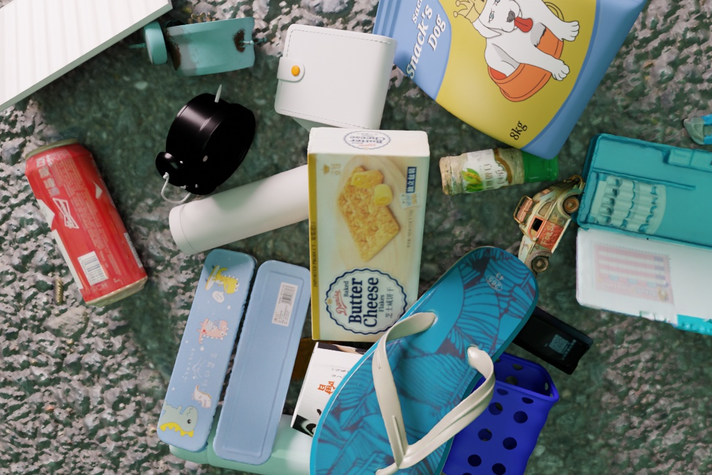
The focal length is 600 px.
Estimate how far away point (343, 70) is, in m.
0.558
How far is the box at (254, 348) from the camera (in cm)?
62.4
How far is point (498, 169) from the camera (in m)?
0.569
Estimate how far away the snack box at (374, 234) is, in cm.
57.2
